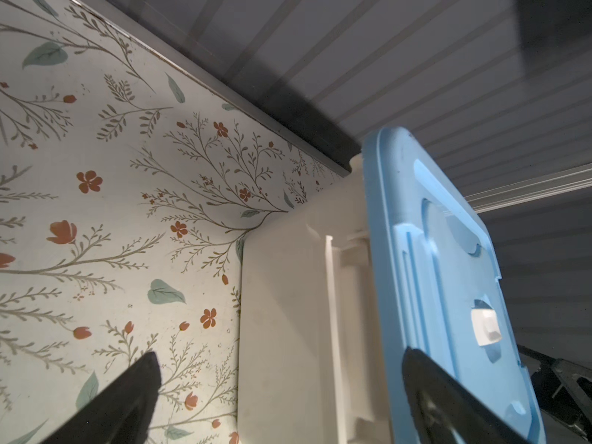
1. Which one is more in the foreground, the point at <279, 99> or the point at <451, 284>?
the point at <451, 284>
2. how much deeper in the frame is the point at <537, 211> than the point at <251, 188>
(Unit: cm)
30.7 centimetres
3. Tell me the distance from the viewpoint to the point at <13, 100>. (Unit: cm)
15.8 centimetres
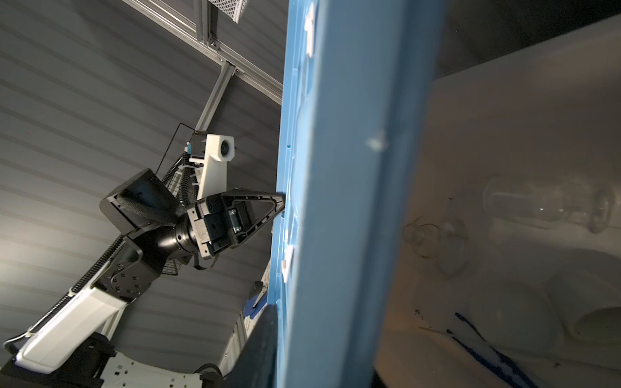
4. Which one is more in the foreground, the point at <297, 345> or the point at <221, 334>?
the point at <297, 345>
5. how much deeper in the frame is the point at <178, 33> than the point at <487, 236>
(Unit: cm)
36.6 centimetres
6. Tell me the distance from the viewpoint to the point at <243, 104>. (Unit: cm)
75.1 centimetres
